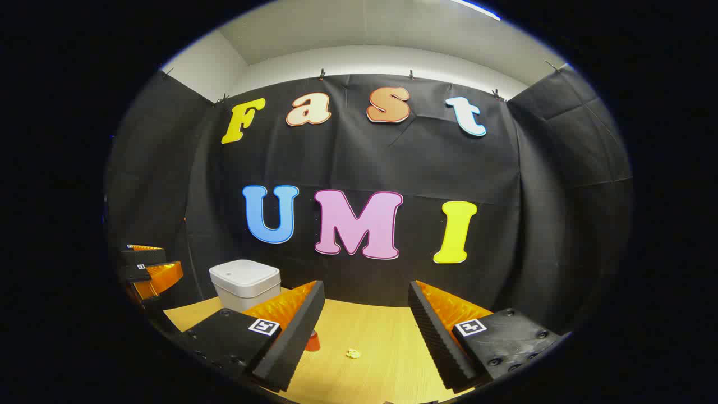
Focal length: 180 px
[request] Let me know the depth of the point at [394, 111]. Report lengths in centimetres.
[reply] 64.7
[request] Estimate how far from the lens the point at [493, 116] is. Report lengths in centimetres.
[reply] 57.3
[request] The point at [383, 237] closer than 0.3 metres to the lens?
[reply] No.
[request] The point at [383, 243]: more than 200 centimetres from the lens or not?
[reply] No.
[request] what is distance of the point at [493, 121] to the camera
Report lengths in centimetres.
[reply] 57.4
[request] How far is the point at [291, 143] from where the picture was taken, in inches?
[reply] 28.0
